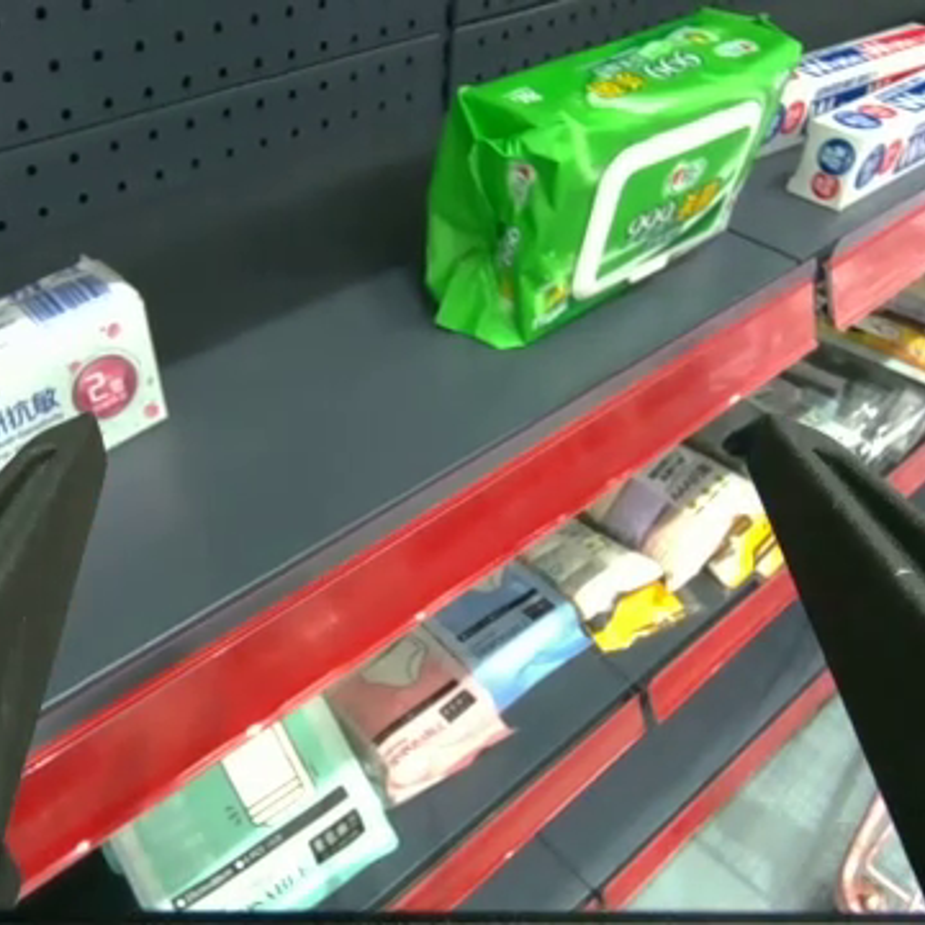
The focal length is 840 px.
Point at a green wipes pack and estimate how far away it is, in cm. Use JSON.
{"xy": [602, 145], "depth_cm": 33.6}
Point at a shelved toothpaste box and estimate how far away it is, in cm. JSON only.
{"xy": [510, 628], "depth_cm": 73.6}
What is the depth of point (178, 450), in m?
0.351
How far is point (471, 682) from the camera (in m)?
0.702
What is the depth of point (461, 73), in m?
0.620
